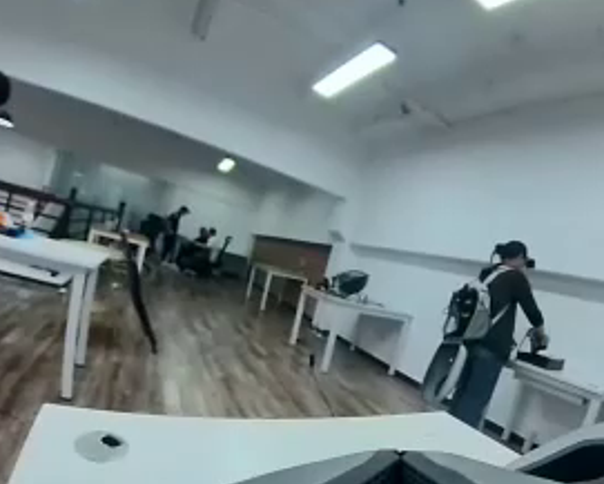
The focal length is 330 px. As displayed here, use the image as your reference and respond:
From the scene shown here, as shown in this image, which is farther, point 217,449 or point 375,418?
point 375,418

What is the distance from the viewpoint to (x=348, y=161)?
4.92m

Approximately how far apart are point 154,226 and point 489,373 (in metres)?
5.68

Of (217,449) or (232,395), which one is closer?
(217,449)

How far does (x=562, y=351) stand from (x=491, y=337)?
81.5cm

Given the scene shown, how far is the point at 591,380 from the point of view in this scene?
65.39 inches

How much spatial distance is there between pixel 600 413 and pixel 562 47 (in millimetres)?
2878

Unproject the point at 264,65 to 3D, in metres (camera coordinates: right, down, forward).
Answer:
(-0.558, -2.273, 4.323)

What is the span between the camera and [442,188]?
346.2 centimetres

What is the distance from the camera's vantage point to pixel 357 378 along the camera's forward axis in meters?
3.14

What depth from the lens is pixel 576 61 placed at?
6.479 ft

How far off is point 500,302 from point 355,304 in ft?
5.53

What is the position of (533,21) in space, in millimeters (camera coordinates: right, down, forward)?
(1635, -1788, 1995)

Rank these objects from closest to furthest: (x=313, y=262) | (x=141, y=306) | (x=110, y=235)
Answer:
(x=141, y=306) → (x=110, y=235) → (x=313, y=262)

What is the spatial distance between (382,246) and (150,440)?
3956 millimetres

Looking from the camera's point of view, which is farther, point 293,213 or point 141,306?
point 293,213

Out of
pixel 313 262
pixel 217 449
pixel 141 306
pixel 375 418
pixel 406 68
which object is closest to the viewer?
pixel 217 449

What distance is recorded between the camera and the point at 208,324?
153.19 inches

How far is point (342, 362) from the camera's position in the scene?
140.88 inches

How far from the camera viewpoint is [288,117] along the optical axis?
455.5 centimetres

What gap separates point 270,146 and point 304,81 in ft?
3.07

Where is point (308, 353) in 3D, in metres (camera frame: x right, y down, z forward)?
(0.043, 1.221, 3.631)

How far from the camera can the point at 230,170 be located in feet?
20.09
